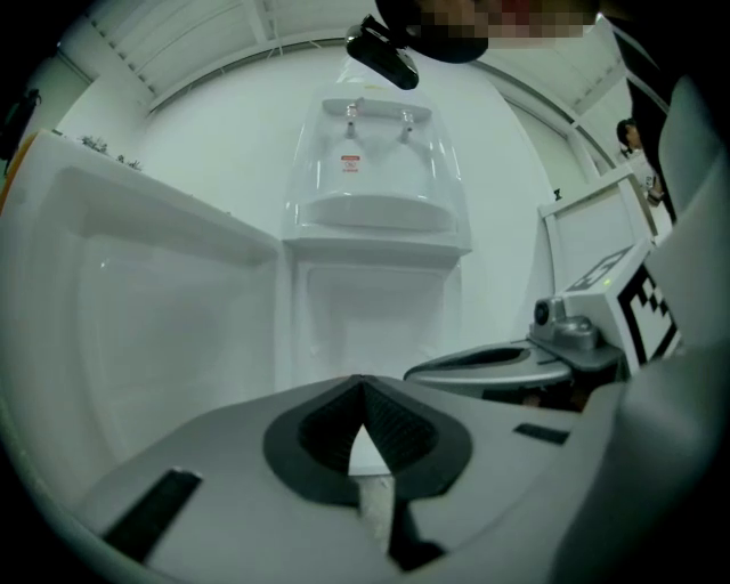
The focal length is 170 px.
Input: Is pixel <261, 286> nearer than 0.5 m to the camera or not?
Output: yes
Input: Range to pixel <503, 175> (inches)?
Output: about 23.0 in
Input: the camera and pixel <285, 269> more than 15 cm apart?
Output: yes
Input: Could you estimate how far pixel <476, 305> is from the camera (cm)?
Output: about 43.1 cm
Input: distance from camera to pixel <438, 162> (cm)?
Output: about 27.8 cm
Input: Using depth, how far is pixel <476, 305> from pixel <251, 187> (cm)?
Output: about 93.0 cm
